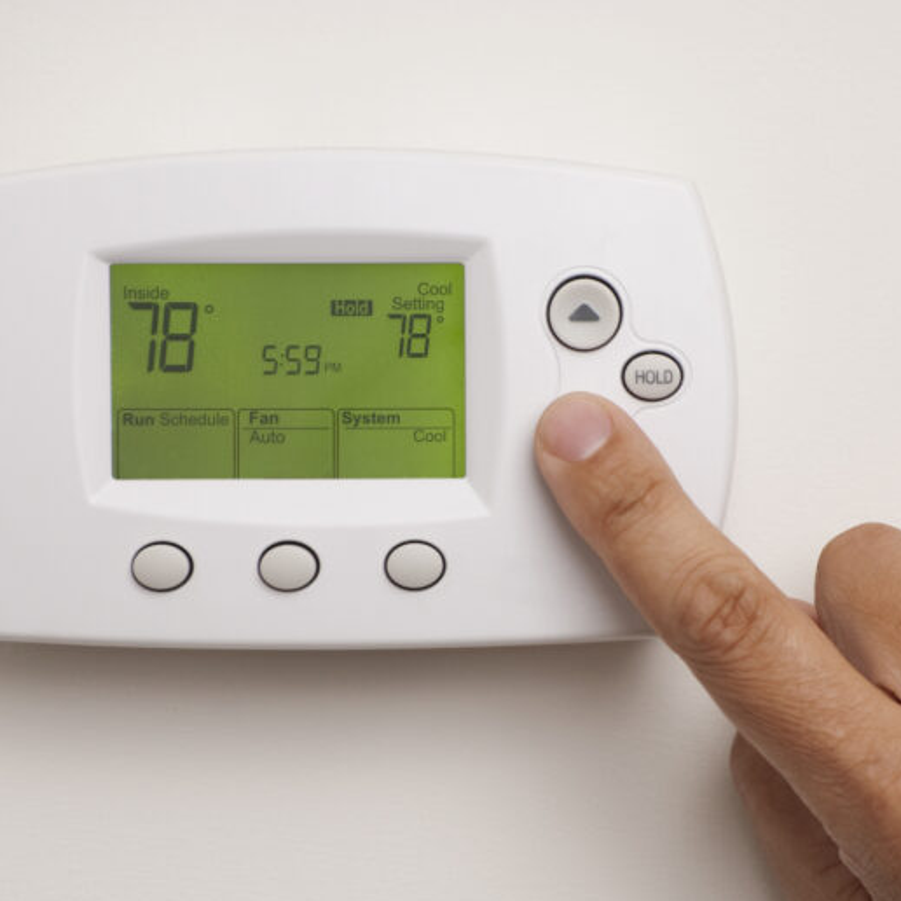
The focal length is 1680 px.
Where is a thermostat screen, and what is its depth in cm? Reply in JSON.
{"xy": [288, 371], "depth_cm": 31.7}
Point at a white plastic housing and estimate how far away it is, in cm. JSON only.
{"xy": [304, 210], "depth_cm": 31.3}
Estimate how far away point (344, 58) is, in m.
0.335
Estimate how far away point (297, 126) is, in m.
0.335
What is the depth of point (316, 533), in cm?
31.4
